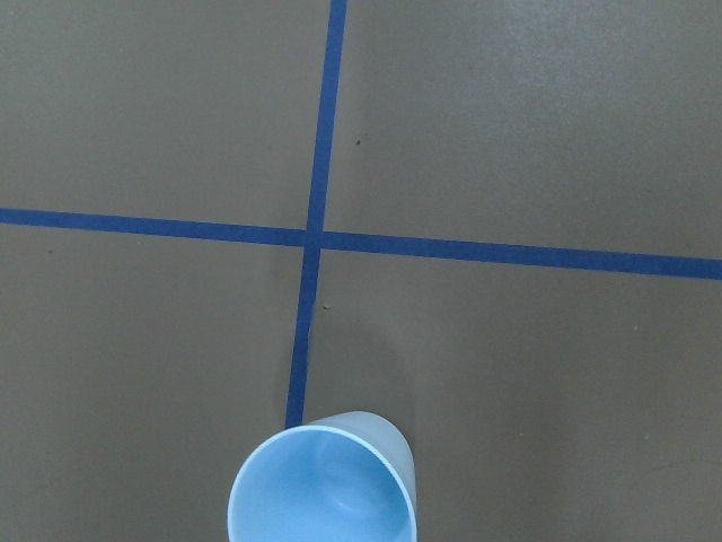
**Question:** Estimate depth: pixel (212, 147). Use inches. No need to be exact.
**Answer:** Around 12 in

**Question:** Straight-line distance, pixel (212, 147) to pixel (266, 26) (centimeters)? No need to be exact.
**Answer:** Around 8 cm

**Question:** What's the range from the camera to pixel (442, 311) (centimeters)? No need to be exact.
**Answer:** Around 28 cm

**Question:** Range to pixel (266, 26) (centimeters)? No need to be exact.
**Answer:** Around 31 cm

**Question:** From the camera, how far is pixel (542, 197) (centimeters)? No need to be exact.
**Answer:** Around 28 cm

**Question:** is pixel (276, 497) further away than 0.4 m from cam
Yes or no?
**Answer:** No

